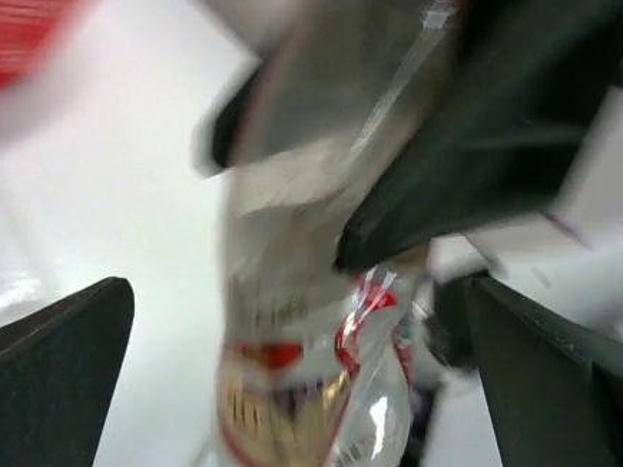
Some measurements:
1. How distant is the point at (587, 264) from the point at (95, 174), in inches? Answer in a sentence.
The segment joining the point at (95, 174) and the point at (587, 264) has a length of 16.8 inches.
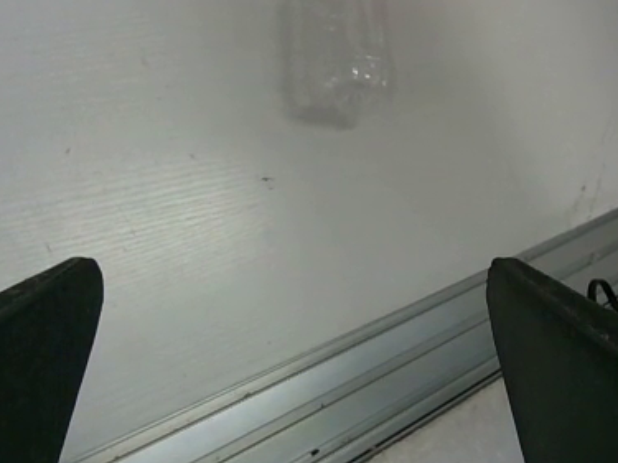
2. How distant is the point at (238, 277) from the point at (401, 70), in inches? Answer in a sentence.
The segment joining the point at (401, 70) and the point at (238, 277) has a length of 8.8 inches.
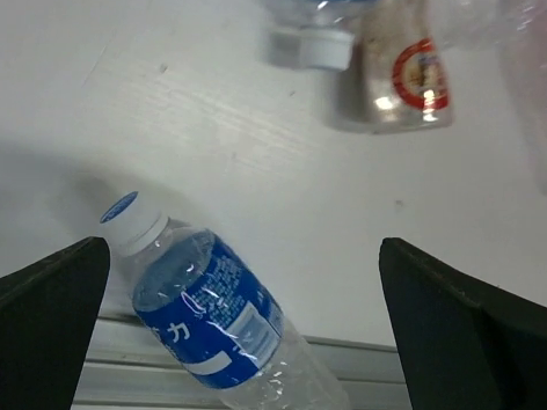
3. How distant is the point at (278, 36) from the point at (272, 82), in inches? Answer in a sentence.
The segment joining the point at (272, 82) and the point at (278, 36) has a length of 1.1 inches.
